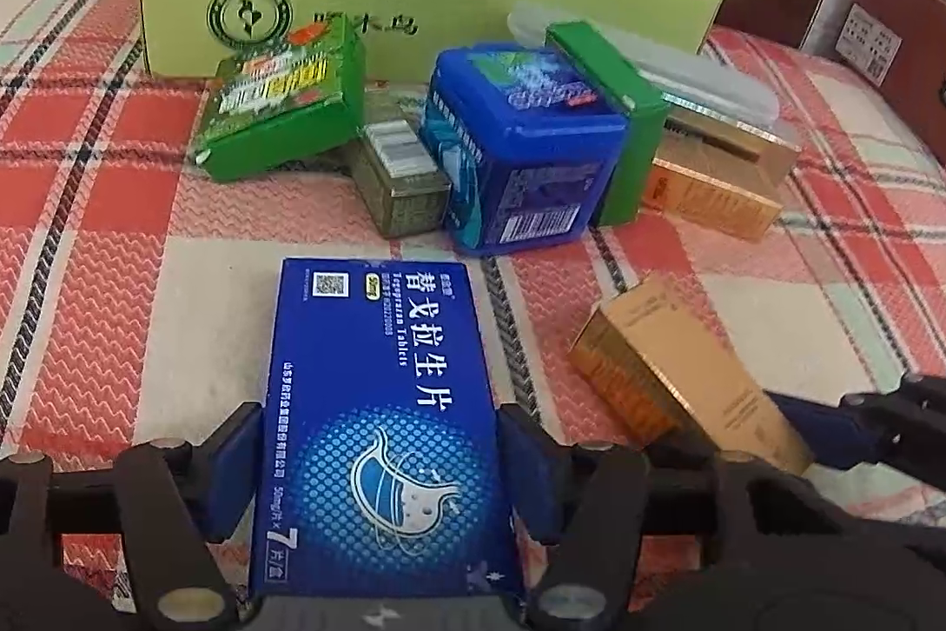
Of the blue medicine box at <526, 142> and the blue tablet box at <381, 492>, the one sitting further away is the blue medicine box.
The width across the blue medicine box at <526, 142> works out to 67mm.
